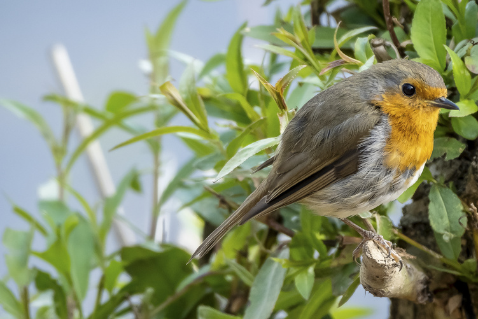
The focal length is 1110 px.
### What's the end-to-end length of the robin (centimetres)? Leave out the unit.
13.3

### What's the camera's distance to the robin (centimetres)? Leave out the unit.
48.9

